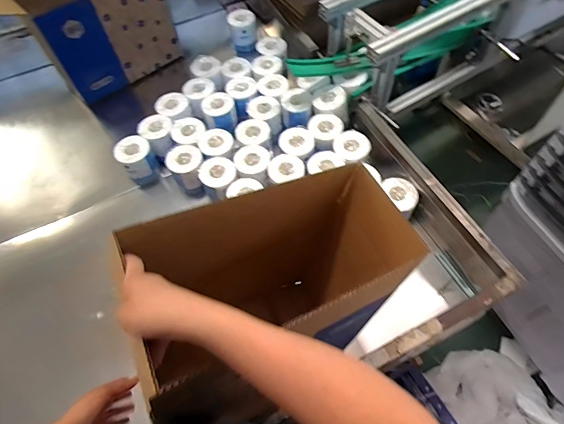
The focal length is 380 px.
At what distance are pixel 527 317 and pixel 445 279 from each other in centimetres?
62.9

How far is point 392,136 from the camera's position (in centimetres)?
103.5

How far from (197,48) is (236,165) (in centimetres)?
94.2

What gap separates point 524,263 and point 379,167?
2.025ft

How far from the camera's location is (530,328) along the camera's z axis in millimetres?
1324

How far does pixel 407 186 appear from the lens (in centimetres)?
97.3

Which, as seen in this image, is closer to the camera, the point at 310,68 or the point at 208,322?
the point at 208,322

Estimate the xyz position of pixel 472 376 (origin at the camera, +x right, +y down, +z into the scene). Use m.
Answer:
(0.763, 0.657, 1.505)

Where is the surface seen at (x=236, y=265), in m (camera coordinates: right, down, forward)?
(-0.085, 0.099, 0.696)

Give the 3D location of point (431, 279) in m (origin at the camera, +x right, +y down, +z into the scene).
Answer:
(0.375, 0.168, 0.941)

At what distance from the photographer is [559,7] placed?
128.9 centimetres

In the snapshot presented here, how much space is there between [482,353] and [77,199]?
1.631m

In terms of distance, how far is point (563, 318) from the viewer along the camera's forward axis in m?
1.200

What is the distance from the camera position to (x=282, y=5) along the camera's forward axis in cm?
143.9

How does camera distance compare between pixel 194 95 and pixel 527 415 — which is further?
pixel 527 415

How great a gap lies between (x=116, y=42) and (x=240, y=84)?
17.43 inches

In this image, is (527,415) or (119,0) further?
(527,415)

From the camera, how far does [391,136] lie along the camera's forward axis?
1.035 metres

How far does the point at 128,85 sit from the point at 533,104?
2095 millimetres

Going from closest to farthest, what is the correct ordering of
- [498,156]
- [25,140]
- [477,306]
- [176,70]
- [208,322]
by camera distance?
[208,322]
[477,306]
[25,140]
[176,70]
[498,156]

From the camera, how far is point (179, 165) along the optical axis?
1045 millimetres

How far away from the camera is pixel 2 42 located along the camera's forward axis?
1.340 metres

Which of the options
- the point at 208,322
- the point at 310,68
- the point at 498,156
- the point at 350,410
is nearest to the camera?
the point at 350,410
